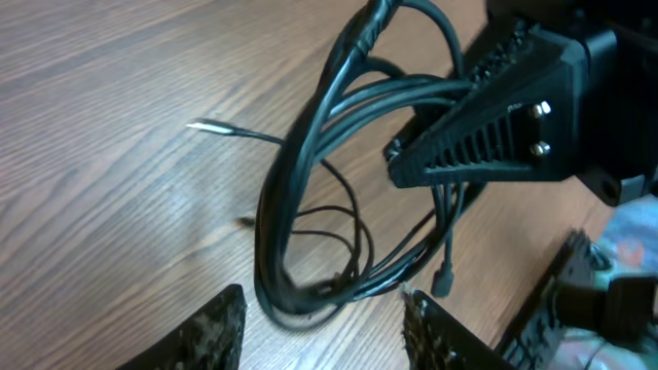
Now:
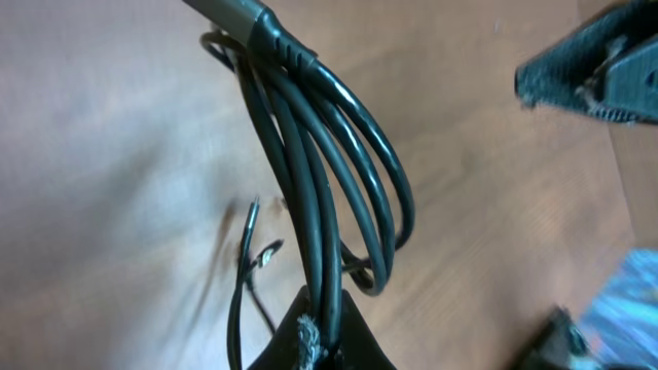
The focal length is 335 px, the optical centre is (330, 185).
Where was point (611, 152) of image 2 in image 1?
hidden
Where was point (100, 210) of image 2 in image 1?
[111, 254]
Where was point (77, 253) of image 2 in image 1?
[103, 293]
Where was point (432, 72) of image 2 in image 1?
[384, 40]
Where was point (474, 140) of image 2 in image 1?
hidden
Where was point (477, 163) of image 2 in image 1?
hidden
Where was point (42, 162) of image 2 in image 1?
[53, 228]
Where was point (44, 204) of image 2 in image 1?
[65, 261]
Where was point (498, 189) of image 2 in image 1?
hidden
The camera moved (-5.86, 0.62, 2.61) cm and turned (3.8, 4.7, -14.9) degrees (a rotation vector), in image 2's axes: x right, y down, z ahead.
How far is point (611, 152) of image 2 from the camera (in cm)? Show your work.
Match in image 1: hidden, so can't triangulate
Estimated depth ≈ 76.2 cm
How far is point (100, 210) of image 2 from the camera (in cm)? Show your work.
Match in image 1: (111, 254)
Lens distortion: small
Corrected for the turn = (111, 254) rotated by (-3.8, -4.7, 14.9) degrees = (53, 215)
Shift in x = 53 - 100 = -47 px
Pixels from centre = 53 - 330 = -277 px
Depth = (focal length * move right - pixels from centre * move ahead) / shift = (335 * (-5.86) - (-277) * 2.61) / (-47) = (-1963.1 - (-722.97)) / (-47) = -1240.13 / (-47) = 26.4 cm
